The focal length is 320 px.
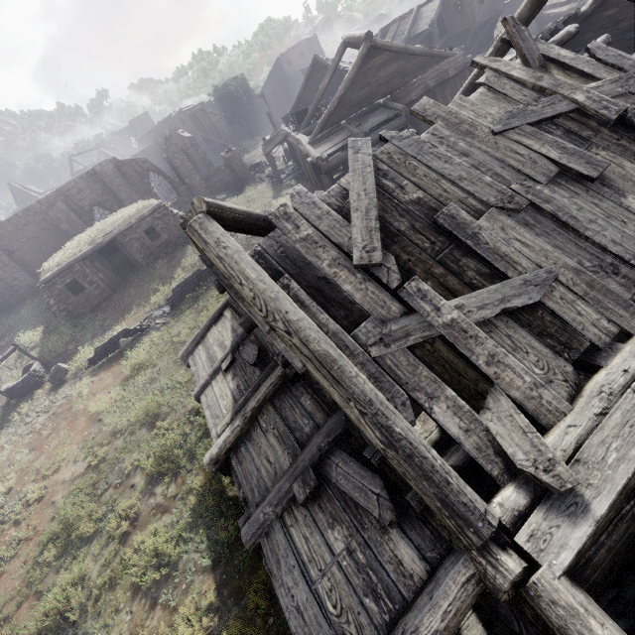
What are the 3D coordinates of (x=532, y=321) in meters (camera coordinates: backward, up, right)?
(-3.87, -0.05, 2.62)

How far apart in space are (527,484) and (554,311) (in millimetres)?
2025

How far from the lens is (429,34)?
1091 inches

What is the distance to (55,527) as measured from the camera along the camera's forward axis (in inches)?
382

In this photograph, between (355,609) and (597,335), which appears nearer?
(355,609)

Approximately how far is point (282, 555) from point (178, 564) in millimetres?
5539

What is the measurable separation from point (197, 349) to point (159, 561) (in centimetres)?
540

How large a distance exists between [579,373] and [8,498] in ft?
57.0

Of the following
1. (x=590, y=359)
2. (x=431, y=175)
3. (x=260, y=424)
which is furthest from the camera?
(x=260, y=424)

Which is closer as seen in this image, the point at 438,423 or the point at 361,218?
the point at 438,423

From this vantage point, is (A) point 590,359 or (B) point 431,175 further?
(B) point 431,175

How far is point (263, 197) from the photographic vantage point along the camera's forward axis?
25.0 meters

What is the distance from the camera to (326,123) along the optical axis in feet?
54.2

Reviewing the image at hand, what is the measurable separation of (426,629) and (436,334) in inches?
113

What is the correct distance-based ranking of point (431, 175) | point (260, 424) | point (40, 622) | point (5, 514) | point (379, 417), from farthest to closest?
point (5, 514), point (40, 622), point (260, 424), point (431, 175), point (379, 417)

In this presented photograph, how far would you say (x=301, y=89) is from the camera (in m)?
26.8

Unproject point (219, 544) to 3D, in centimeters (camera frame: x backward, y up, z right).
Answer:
(-788, -562, -242)

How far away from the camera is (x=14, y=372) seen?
58.8 ft

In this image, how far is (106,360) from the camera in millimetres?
15977

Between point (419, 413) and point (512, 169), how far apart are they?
390 centimetres

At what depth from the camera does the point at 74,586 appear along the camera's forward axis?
26.9ft

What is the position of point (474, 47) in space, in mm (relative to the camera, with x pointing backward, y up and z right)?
(-29391, 25028, 14558)

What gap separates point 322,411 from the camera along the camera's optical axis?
5.28 metres
